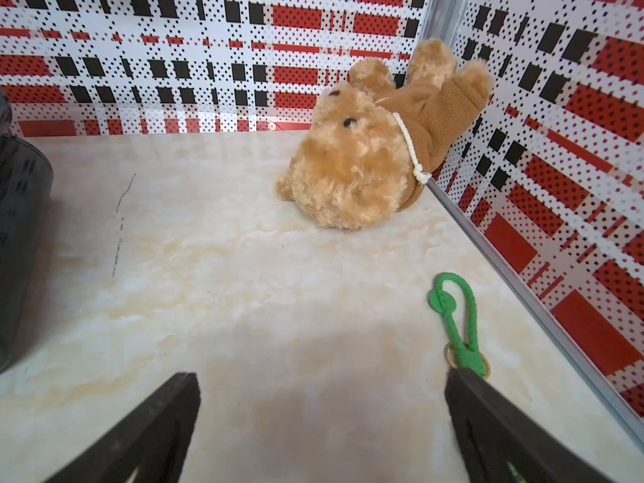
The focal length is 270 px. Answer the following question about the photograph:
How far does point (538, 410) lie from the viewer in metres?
0.197

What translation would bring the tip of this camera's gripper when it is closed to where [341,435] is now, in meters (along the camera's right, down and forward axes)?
(0.012, 0.064, 0.075)

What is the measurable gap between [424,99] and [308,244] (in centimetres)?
19.4

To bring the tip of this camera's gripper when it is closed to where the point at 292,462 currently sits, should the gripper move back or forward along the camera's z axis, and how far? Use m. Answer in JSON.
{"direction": "forward", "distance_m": 0.064}

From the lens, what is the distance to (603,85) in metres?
0.230

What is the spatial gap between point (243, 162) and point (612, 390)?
17.67 inches

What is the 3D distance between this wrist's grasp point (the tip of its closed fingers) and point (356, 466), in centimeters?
10.2

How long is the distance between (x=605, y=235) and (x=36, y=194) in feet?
1.628

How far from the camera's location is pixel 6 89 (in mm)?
355

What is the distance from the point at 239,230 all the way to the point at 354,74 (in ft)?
0.966

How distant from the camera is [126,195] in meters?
0.301

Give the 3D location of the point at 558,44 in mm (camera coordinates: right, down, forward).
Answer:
(226, -176, 259)

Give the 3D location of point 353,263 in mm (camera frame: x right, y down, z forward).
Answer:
(31, 19, 267)

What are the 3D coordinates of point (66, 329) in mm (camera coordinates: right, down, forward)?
(-187, 59, 195)

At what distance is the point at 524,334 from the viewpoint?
0.787ft

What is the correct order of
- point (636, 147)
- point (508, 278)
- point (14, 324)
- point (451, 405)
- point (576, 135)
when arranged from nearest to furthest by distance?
1. point (451, 405)
2. point (14, 324)
3. point (636, 147)
4. point (576, 135)
5. point (508, 278)

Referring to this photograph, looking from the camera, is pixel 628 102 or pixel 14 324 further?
pixel 628 102

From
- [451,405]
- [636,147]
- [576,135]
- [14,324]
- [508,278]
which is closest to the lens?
[451,405]

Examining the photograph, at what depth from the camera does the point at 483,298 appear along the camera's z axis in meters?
0.261

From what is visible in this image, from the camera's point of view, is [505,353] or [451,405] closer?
[451,405]

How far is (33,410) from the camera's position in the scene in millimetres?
162

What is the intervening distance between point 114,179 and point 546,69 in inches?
19.04

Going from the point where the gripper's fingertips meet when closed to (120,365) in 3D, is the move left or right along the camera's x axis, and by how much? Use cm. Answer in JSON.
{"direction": "left", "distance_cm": 13.7}

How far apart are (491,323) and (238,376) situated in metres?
0.215

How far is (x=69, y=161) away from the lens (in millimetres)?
337

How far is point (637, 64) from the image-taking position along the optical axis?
21.0 centimetres
